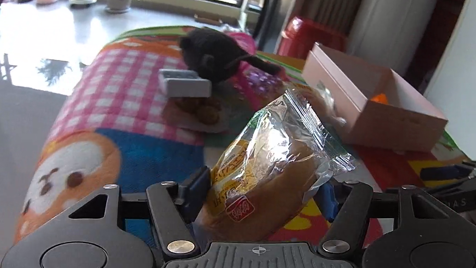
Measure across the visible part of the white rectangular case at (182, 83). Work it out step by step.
True size ≈ 5.0 cm
Endpoints: (163, 83), (211, 83)
Apparent size = 211 - 163 = 48 px
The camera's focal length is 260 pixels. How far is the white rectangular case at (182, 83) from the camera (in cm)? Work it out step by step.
Distance = focal length · true size / apparent size = 260 · 5.0 / 48 = 27.1 cm
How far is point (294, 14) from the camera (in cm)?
117.5
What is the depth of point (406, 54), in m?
1.073
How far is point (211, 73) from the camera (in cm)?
30.8
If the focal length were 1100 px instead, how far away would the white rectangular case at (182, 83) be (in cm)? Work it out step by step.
Distance = focal length · true size / apparent size = 1100 · 5.0 / 48 = 114.6 cm
